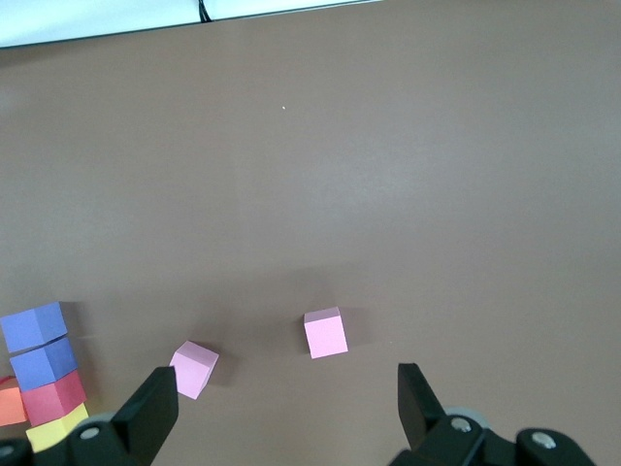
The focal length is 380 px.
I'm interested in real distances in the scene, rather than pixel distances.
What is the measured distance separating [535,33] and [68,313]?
3.139ft

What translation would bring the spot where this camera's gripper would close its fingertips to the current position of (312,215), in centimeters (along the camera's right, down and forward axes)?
(1.1, -9.4, 49.4)

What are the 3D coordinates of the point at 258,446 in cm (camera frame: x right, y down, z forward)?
(-9.8, 38.4, 67.6)

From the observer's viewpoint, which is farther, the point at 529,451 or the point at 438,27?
the point at 438,27

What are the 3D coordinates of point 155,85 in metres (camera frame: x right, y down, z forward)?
(-0.275, -0.260, 0.654)

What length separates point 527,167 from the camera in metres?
0.648

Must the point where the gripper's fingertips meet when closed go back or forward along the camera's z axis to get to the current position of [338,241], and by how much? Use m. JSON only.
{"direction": "forward", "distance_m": 0.495}

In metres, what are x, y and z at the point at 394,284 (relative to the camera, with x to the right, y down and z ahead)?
(0.143, 0.089, 0.660)

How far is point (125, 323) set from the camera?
671 mm

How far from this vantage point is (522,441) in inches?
3.80

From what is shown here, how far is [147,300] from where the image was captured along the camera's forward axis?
66.8cm

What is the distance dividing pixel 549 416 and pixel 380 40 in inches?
28.60

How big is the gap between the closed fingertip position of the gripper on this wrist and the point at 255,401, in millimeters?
571

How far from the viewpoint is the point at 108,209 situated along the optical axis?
663mm

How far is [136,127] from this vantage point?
657 millimetres

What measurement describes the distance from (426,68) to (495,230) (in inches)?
12.03

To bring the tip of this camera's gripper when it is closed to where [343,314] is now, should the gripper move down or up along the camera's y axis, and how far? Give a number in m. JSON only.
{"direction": "down", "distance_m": 0.081}

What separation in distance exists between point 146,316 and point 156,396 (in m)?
0.600

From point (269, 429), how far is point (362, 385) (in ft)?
0.612

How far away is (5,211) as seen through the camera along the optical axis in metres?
0.666

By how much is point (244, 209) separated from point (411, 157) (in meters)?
0.306

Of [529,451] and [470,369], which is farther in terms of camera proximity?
[470,369]

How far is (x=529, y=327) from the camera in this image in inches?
25.94

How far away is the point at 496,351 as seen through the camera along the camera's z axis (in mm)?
662
